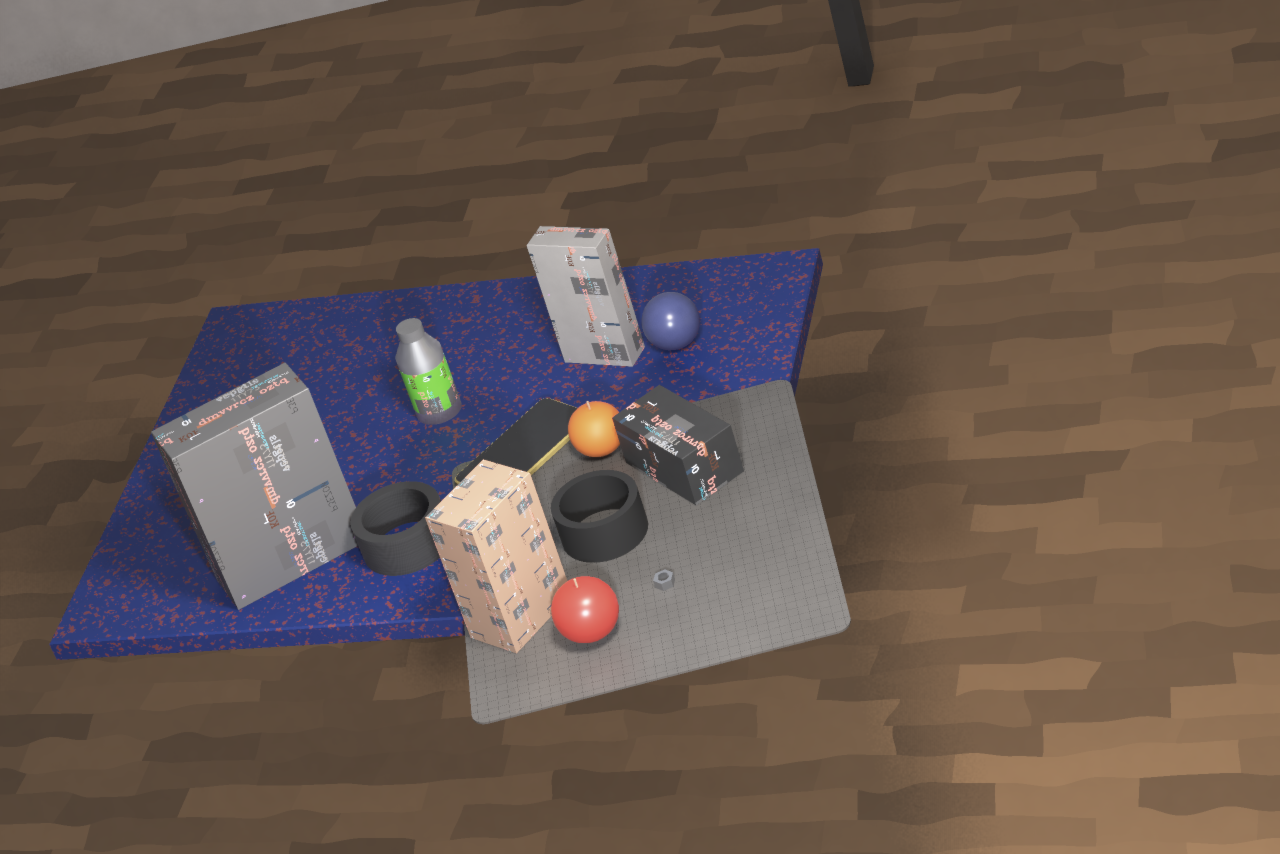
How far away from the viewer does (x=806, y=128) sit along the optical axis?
15.451ft

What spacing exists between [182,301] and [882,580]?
1531mm

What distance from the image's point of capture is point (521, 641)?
113.93 inches

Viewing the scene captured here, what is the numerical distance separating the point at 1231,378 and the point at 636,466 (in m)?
1.190

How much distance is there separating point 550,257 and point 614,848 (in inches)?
31.07

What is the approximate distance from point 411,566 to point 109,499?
1445mm

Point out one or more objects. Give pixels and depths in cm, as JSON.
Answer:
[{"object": "bottle", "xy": [426, 374], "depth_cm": 320.4}, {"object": "box", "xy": [678, 444], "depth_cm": 299.1}]

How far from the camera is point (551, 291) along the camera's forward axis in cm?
321.2

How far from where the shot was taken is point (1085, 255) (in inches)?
166.86

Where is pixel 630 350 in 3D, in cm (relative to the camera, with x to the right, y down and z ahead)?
(-1.1, -8.7, 323.2)

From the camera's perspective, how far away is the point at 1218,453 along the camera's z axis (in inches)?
150.07

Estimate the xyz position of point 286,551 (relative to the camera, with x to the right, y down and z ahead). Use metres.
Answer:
(-0.382, 0.135, 3.061)

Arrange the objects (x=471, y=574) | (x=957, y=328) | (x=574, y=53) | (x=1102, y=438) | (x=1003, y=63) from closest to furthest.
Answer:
1. (x=471, y=574)
2. (x=1102, y=438)
3. (x=957, y=328)
4. (x=1003, y=63)
5. (x=574, y=53)

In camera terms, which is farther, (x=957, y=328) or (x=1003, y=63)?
(x=1003, y=63)

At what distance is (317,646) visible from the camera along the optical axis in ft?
12.992

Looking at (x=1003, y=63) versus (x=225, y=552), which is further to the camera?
(x=1003, y=63)

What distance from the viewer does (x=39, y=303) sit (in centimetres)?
487.4

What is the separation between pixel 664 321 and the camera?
10.503ft
